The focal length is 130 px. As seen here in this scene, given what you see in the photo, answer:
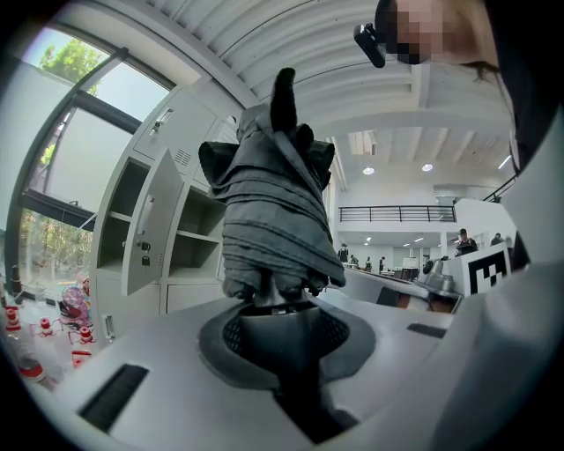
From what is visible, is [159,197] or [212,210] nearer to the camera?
[159,197]

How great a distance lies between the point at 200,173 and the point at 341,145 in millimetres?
5299

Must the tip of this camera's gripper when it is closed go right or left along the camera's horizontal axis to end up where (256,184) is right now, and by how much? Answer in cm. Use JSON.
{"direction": "left", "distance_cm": 2.2}

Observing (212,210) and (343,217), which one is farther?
(343,217)

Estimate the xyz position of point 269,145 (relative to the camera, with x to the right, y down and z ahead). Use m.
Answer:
(-0.008, -0.048, 0.073)

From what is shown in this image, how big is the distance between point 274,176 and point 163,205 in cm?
49.2

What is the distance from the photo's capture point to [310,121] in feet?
4.707

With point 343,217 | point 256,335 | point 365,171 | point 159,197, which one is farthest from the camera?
point 343,217

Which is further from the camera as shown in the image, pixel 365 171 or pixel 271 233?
pixel 365 171

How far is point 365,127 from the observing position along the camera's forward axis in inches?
48.49

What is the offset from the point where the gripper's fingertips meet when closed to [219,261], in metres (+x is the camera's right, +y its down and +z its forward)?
(-0.342, 0.138, 0.550)

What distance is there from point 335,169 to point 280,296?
607.7 centimetres

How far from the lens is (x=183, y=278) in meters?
0.500

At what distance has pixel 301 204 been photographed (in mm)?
77

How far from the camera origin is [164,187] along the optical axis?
331 millimetres

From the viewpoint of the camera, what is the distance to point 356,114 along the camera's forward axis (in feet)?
3.722

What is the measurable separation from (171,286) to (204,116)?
849 mm

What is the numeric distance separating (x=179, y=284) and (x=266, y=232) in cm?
66.1

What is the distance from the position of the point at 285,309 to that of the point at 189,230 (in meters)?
1.042

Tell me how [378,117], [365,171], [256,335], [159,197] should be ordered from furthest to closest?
1. [365,171]
2. [378,117]
3. [159,197]
4. [256,335]

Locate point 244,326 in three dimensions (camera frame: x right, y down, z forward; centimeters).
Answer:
(-2.1, 5.6, 6.2)

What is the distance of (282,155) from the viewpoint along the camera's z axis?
0.243 feet

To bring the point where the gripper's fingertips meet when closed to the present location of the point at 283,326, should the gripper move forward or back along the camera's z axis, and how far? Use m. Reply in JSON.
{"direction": "back", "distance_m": 0.050}

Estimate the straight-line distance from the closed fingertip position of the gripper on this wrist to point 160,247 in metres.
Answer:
0.543

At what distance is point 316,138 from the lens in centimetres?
155.6

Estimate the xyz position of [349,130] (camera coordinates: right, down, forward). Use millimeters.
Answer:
(829, -1177, 1341)

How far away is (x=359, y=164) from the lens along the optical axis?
492.5cm
